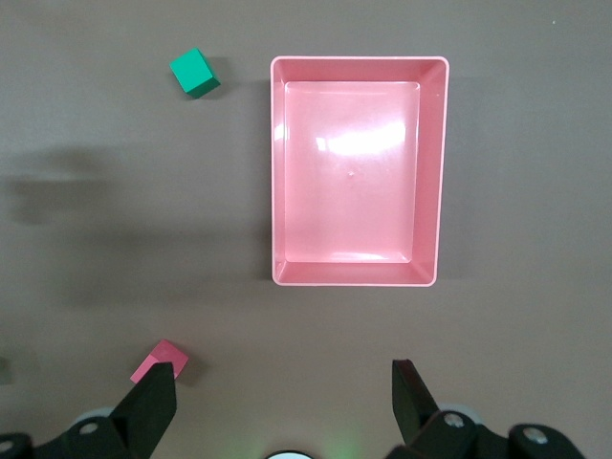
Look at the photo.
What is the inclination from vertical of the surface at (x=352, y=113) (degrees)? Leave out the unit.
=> 90
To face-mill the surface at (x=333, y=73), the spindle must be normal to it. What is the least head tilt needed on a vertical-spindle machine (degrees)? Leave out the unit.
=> 82
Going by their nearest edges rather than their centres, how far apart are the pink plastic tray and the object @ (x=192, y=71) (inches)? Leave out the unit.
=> 3.4
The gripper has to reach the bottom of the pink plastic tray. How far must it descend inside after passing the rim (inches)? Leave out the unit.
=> 3.4
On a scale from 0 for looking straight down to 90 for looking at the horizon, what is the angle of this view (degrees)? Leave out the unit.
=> 10
